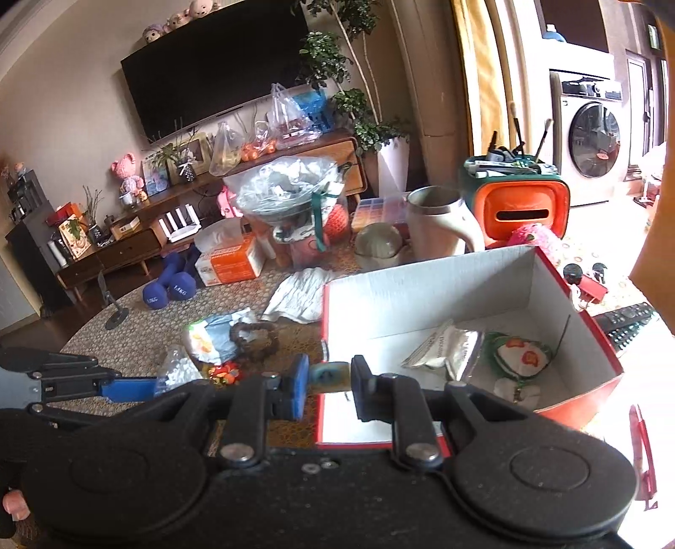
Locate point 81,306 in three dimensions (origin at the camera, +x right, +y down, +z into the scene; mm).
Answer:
(-2064, 155, 1985)

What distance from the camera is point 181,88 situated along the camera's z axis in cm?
147.8

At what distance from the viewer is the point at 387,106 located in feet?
5.218

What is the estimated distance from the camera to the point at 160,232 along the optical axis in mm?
1850

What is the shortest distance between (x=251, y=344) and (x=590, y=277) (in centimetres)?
54.1

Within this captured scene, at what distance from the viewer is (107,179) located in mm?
1829

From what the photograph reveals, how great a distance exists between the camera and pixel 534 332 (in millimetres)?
354

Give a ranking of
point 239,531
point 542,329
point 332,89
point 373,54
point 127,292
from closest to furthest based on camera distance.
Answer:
point 239,531, point 542,329, point 373,54, point 332,89, point 127,292

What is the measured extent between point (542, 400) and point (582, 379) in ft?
0.179

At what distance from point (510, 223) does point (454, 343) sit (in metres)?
0.258

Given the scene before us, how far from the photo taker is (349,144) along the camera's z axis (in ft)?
5.185

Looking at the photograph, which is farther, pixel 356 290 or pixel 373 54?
pixel 373 54

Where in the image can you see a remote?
[629, 321]

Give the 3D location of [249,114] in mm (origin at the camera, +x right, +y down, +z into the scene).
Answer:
(-519, -1089, 1723)

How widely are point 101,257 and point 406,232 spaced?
2.220 meters

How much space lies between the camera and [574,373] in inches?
10.21

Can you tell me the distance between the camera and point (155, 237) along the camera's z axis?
5.898 ft

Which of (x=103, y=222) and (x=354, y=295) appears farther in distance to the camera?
(x=103, y=222)
